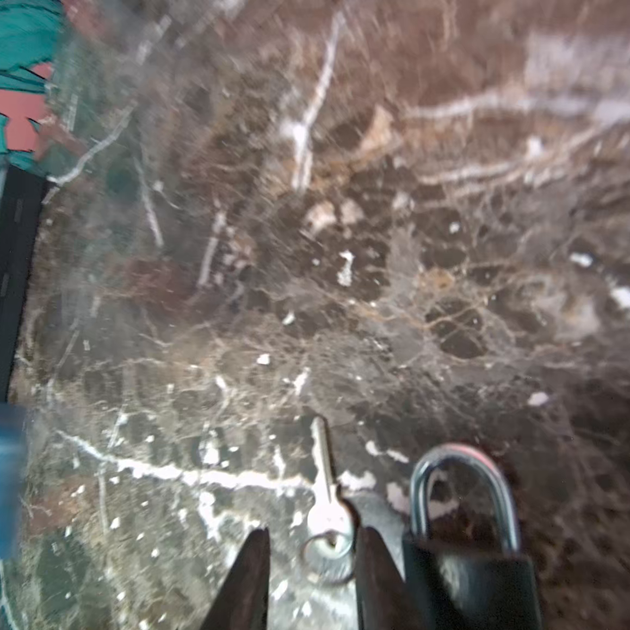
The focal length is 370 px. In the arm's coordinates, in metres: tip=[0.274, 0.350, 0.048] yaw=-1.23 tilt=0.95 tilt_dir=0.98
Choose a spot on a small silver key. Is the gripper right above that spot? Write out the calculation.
Small silver key: pixel (325, 509)
Spot straight below the gripper: (366, 526)
Offset right in the picture ≈ -0.016 m
Offset up in the picture ≈ 0.003 m
Picture right, in the arm's axes = (cos(yaw), sin(yaw)) = (cos(-1.23), sin(-1.23)) = (0.334, -0.942)
Picture up, in the arm's axes = (-sin(yaw), cos(yaw)) = (0.942, 0.334)
Move = offset right × picture right + offset up × picture up = -0.016 × (0.334, -0.942) + 0.003 × (0.942, 0.334) = (-0.003, 0.016) m
New position = tip + move = (0.274, 0.350) + (-0.003, 0.016) = (0.271, 0.366) m
Distance to move = √((-0.003)² + 0.016²) = 0.016 m
Lined up (within 0.02 m)? 0.016 < 0.02, so yes
